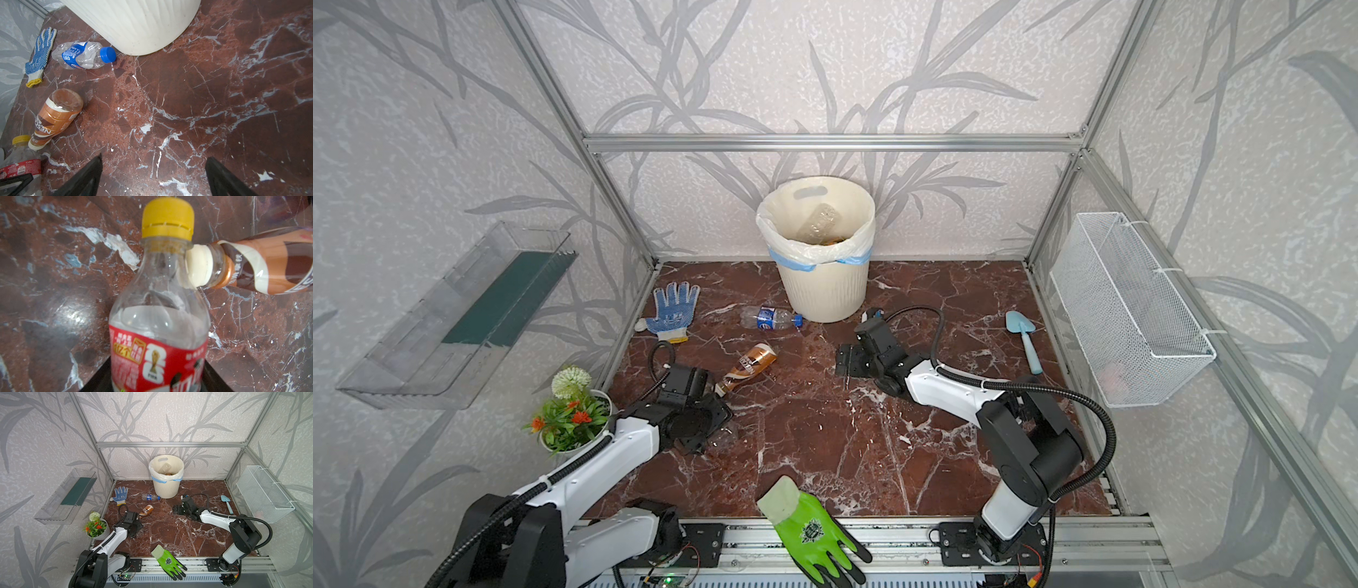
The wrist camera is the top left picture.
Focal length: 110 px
What's the overall length of the brown-label bottle at pixel <55, 118>? Roughly is fine. Say it as you would aloud. Answer: Seventeen centimetres.
How far away does the brown-label bottle at pixel <55, 118> sit from the point where this was shot? Roughly is fine. Say it as you would aloud. Answer: Twenty-one centimetres.
